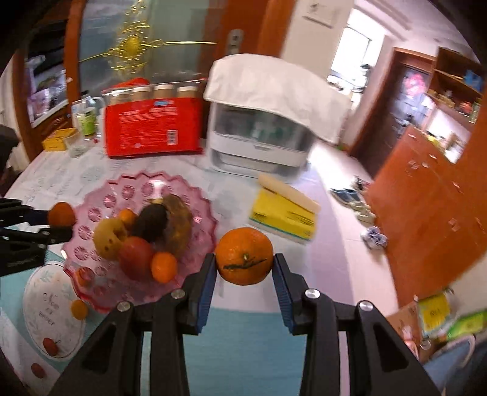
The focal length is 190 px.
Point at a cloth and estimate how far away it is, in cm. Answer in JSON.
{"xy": [269, 84], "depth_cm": 30.1}
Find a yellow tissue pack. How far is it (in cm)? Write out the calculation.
Location: (273, 210)
Endpoints: (253, 204), (315, 227)
Size in the image = √((315 - 253)² + (227 - 204)²) = 66 px
Real size ≈ 13.0 cm
Distance from the camera = focal length × real size / size in the image = 190 × 13.0 / 66 = 37.4 cm
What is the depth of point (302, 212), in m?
0.36
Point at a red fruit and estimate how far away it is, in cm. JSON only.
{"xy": [136, 253], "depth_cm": 22.7}
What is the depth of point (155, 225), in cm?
28.7
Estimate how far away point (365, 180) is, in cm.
223.6
